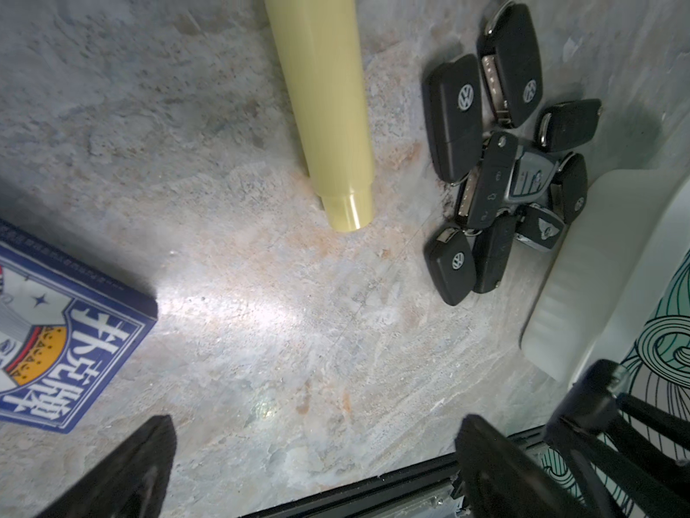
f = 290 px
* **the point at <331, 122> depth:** 0.119 meters.
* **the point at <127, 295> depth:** 0.111 meters.
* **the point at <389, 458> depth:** 0.312 meters.
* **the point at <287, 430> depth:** 0.209 meters.
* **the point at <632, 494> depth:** 0.161 meters.
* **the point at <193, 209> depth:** 0.124 meters.
